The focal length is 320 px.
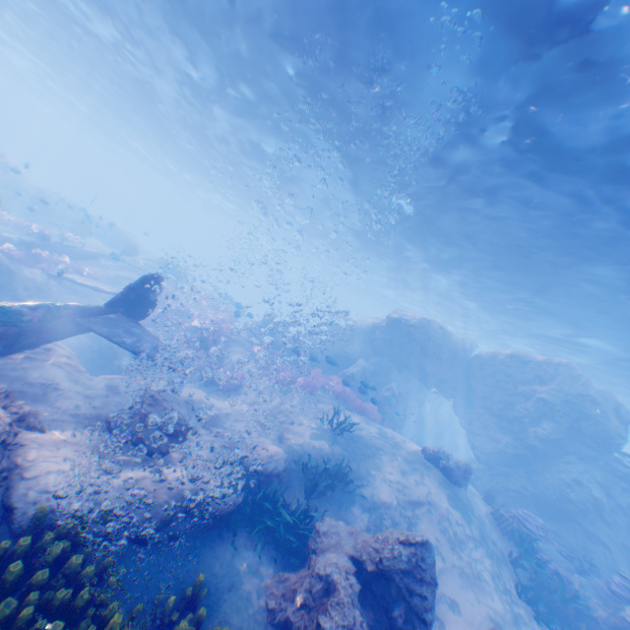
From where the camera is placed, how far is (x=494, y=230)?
14695 millimetres

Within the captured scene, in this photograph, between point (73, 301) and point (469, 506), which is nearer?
point (469, 506)

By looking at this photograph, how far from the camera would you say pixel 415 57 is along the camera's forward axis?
8984mm

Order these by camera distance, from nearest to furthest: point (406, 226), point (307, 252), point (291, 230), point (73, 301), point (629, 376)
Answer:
1. point (73, 301)
2. point (406, 226)
3. point (629, 376)
4. point (291, 230)
5. point (307, 252)

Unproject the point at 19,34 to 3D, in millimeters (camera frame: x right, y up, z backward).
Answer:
(-24533, 23227, -26125)

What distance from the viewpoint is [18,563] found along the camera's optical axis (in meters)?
3.59

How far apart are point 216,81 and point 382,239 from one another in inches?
557

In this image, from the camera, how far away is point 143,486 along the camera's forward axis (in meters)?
5.48

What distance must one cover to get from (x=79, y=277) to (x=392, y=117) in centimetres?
1766

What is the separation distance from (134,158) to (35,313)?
57.3 meters

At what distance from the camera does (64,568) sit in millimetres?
3967

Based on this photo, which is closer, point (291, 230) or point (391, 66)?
point (391, 66)

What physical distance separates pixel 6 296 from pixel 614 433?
29.6m

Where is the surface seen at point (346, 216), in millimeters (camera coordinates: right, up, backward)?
(2298, 7331, -23344)

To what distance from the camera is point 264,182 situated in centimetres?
2655

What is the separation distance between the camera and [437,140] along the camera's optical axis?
1144 cm

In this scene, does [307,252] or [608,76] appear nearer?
[608,76]

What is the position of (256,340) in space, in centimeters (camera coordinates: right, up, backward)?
(-374, -160, -2012)

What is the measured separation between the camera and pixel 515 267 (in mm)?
16719

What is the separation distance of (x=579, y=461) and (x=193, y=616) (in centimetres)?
1869

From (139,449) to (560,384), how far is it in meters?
19.6

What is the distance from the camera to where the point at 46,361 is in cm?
729

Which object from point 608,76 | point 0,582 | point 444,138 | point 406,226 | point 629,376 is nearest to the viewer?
point 0,582
